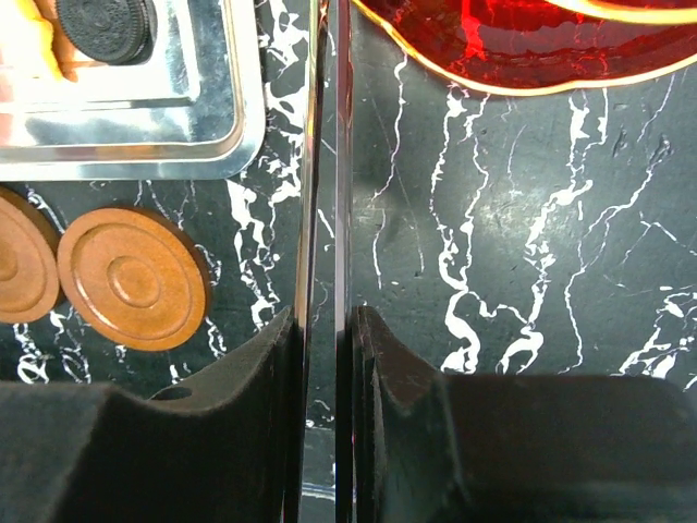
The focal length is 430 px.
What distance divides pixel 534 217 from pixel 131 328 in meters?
0.286

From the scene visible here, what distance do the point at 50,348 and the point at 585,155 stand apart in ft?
1.349

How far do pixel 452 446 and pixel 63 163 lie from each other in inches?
12.23

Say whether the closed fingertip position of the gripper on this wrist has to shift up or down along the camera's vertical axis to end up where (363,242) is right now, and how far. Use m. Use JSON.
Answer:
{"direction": "up", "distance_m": 0.031}

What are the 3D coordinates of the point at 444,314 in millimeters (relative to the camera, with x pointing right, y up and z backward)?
(63, -32, -283)

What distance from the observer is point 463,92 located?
0.747ft

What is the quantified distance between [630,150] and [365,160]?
5.64 inches

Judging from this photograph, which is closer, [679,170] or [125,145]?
[679,170]

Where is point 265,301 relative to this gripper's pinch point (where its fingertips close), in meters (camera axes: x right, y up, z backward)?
(-0.051, -0.008, -0.150)

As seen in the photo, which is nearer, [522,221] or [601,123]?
[601,123]

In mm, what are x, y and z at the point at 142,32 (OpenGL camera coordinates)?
(-112, 126, -230)

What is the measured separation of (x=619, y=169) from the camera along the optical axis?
0.762 feet

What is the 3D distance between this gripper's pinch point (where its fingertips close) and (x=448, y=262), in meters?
0.139

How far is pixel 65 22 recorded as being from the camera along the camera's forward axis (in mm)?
228

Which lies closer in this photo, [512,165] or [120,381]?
[512,165]

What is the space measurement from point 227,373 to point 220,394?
0.045 feet

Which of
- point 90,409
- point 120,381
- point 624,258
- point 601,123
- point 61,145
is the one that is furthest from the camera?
point 120,381

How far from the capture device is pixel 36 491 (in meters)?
0.028

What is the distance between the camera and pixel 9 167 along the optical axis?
27.4cm

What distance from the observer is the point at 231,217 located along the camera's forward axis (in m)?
0.277

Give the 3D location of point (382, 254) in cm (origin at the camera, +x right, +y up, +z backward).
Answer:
(2.1, 0.7, -27.2)

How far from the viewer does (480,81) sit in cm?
21.9

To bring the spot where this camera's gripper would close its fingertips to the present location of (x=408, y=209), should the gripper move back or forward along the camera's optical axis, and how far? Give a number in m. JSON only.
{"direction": "forward", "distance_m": 0.109}

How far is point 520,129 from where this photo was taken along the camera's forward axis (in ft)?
0.759

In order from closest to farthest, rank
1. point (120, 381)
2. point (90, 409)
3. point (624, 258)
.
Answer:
point (90, 409) → point (624, 258) → point (120, 381)

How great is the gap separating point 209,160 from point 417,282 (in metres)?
0.148

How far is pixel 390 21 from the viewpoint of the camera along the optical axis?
0.711ft
